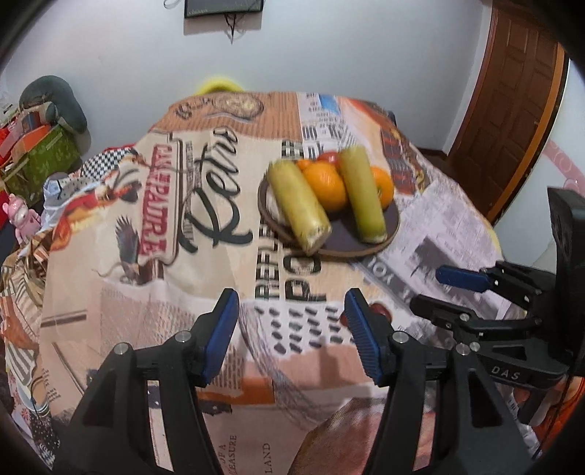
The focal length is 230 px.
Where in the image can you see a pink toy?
(22, 219)

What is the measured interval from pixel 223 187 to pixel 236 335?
0.676 feet

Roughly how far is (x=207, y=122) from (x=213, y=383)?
1.474 ft

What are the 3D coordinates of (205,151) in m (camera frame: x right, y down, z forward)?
(-0.148, -0.141, 0.340)

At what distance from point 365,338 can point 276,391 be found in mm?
110

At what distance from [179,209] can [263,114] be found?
329 millimetres

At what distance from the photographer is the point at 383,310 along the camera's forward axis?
204 mm

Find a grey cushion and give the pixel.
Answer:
(70, 106)

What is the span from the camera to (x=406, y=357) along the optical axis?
0.062 meters

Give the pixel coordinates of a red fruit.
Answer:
(329,157)

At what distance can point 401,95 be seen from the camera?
51.22 inches

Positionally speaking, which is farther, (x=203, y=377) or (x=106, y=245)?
(x=106, y=245)

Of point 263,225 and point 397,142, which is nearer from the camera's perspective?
point 263,225

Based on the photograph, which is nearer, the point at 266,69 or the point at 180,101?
the point at 180,101

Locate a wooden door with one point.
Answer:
[512, 110]

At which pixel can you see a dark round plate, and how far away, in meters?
(391, 219), 0.279 meters

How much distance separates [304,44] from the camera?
0.926 metres

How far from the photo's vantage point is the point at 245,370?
15.7 cm

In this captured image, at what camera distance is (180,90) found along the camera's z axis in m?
0.942

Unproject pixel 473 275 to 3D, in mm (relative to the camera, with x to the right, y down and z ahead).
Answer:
(154, 34, 145)

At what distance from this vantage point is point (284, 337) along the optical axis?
0.181m

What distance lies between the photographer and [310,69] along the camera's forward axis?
1.063 meters
